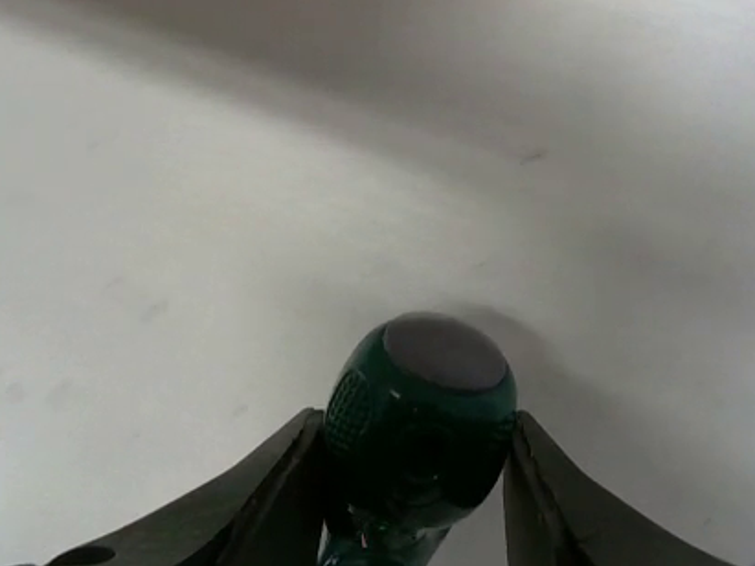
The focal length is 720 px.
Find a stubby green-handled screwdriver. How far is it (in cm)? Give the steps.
Position in the image: (419, 418)
Opposite edges: (332, 483), (490, 491)
Size in pixels = √((490 − 332)² + (491 − 483)²) = 158 px
True size ≈ 2.8 cm
Distance from the camera = focal length × true size ÷ size in pixels = 720 × 2.8 ÷ 158 = 12.8 cm
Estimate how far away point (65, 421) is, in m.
0.197
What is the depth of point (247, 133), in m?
0.155
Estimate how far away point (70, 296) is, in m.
0.180
